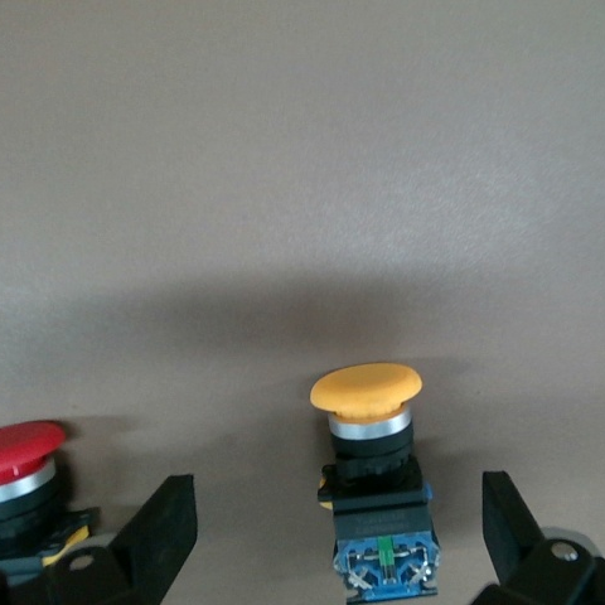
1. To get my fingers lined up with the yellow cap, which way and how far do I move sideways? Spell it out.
Eleven millimetres to the right.
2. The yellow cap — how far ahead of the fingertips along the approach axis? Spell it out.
Eleven millimetres.
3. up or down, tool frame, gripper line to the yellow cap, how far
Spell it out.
Twenty-eight millimetres up.
